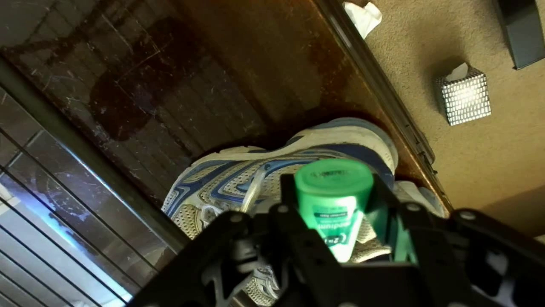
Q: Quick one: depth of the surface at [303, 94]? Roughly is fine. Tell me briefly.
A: Maybe 12 in.
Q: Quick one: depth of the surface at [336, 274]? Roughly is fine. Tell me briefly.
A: Maybe 3 in.
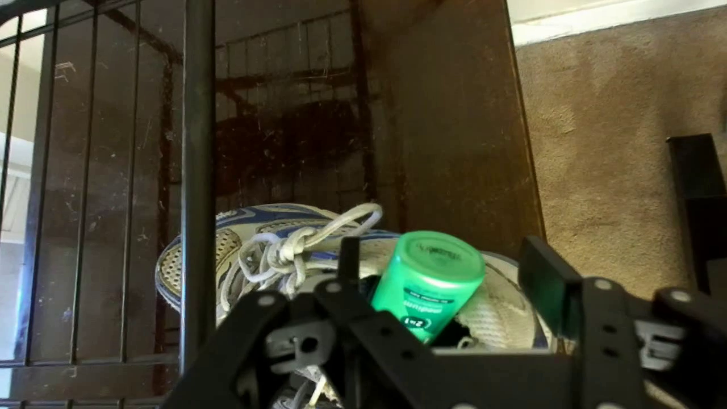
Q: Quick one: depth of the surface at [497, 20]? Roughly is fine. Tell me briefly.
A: Maybe 12 in.
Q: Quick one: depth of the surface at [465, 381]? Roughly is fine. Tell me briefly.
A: Maybe 3 in.
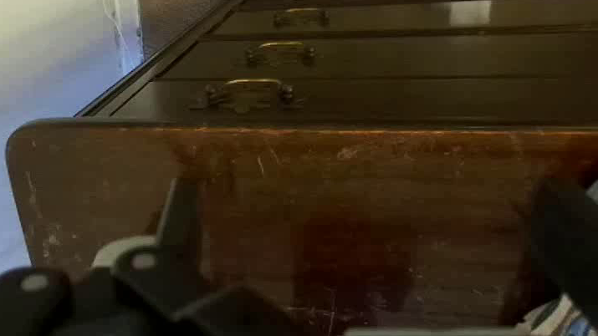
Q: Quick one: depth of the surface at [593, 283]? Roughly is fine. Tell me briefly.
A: Maybe 5 in.
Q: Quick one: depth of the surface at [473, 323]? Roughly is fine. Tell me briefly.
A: Maybe 18 in.
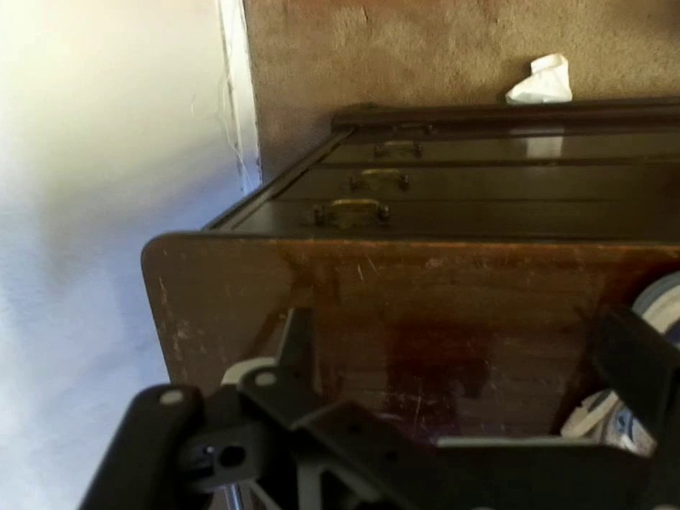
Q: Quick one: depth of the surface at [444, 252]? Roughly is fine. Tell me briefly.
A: Maybe 16 in.
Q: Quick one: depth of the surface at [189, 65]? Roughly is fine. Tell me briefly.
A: Maybe 40 in.
